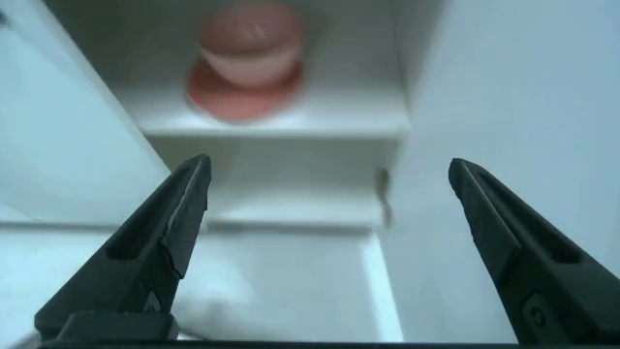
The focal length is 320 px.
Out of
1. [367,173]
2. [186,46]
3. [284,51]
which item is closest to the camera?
[284,51]

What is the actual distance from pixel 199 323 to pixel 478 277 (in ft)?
1.943

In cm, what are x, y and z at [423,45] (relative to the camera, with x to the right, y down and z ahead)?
(12.6, -14.6, 35.0)

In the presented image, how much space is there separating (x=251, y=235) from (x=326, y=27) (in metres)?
0.497

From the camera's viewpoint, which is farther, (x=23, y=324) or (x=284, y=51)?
(x=23, y=324)

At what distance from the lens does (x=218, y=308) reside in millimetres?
696

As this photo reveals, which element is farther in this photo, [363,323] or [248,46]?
[363,323]

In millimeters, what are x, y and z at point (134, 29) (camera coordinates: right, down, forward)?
(-311, -262, 559)

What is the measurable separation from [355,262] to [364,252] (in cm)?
3.3

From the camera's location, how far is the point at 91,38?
54.3 centimetres

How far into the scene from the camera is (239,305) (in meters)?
0.698

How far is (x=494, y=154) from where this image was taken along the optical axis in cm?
24.5

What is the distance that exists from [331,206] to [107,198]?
1.393 ft

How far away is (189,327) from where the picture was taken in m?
0.678

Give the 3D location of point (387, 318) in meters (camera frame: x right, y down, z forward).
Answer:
(0.166, 0.299, 0.675)

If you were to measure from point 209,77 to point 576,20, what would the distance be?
421mm

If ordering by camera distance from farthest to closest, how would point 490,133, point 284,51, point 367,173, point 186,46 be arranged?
1. point 367,173
2. point 186,46
3. point 284,51
4. point 490,133

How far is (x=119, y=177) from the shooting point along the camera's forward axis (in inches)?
20.11

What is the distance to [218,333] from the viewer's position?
2.196 feet

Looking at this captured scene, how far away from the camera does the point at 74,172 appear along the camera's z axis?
1.644 feet

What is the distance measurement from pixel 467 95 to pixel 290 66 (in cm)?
24.9

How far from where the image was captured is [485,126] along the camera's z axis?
0.252 metres

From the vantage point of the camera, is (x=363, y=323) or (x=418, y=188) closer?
(x=418, y=188)
